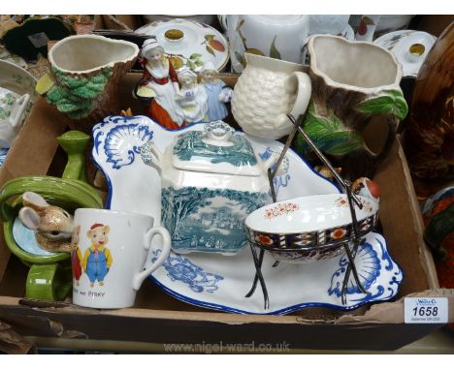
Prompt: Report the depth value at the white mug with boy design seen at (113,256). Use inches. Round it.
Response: 28 inches

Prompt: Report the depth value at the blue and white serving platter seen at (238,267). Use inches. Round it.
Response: 32 inches

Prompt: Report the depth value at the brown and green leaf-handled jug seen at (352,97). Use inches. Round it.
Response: 30 inches

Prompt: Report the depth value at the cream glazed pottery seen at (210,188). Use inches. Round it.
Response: 30 inches

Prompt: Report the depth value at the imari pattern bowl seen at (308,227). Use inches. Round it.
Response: 27 inches

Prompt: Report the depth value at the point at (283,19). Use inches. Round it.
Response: 33 inches

